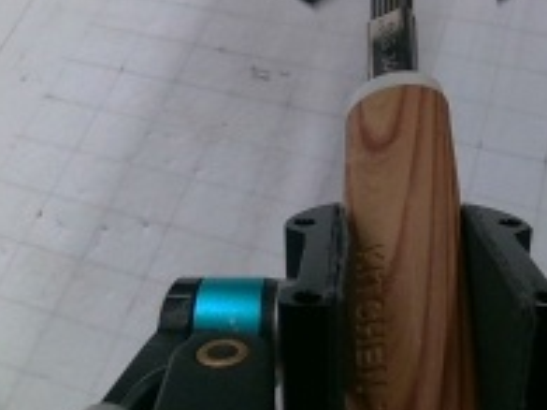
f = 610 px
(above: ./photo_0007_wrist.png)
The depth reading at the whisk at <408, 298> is 78 mm.
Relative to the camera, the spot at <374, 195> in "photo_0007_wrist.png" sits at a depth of 88 mm.
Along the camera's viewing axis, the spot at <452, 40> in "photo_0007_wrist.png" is 236 mm out.
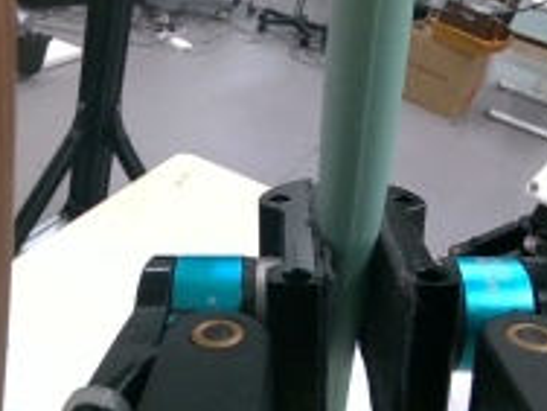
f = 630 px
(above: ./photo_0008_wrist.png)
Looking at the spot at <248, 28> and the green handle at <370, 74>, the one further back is the spot at <248, 28>.
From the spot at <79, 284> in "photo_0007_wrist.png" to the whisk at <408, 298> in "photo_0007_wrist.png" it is 154 mm.
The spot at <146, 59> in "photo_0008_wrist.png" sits 2947 mm from the camera.
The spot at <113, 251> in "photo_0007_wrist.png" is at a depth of 212 mm.
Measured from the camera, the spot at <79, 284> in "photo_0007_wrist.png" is 208 mm away.
